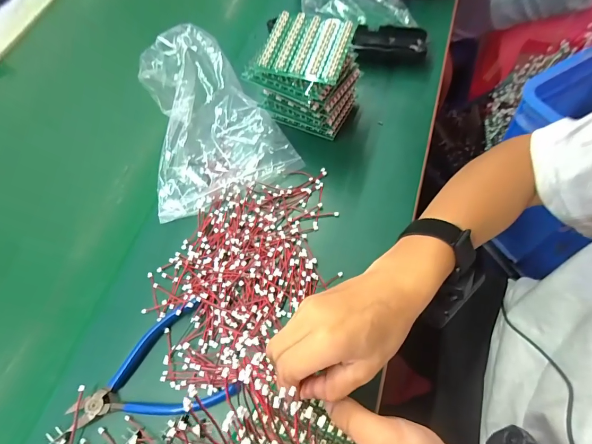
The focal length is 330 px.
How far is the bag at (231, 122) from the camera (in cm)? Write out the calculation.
Edges: (173, 27), (242, 185)
True span ≈ 20.6 cm
Span in pixels = √((242 - 173)² + (185 - 27)²) = 172 px
Depth = focal length · true span / span in pixels = 330 · 20.6 / 172 = 39.5 cm
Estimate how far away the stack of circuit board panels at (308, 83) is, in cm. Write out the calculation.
Edges: (324, 15), (287, 125)
True span ≈ 13.4 cm
Span in pixels = √((324 - 287)² + (125 - 15)²) = 116 px
Depth = focal length · true span / span in pixels = 330 · 13.4 / 116 = 38.1 cm
